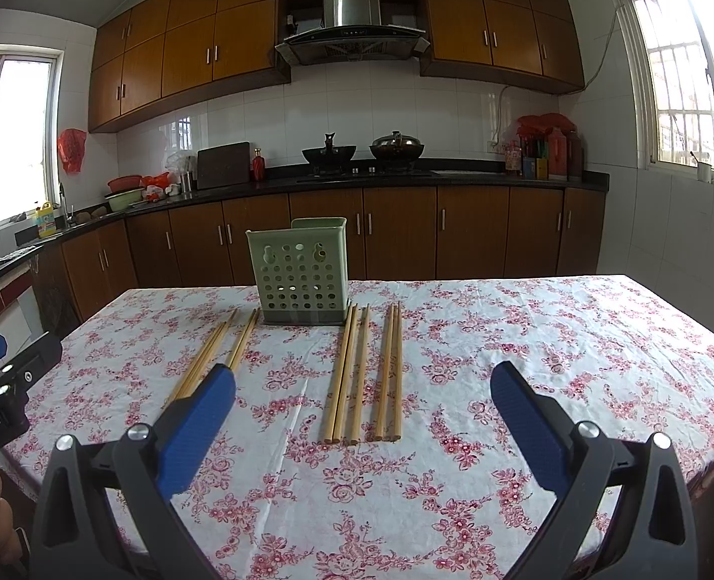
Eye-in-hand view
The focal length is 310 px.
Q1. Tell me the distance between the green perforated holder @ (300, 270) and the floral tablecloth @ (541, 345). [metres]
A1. That's roughly 0.34 metres.

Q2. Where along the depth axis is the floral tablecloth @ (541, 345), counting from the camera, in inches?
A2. It's about 14 inches away.

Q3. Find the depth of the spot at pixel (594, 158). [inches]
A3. Maybe 57 inches.

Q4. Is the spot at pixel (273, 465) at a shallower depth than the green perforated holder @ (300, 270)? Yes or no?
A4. Yes.

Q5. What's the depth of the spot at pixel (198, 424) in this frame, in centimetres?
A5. Its depth is about 8 centimetres.

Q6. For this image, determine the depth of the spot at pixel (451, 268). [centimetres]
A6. The spot at pixel (451, 268) sits about 162 centimetres away.

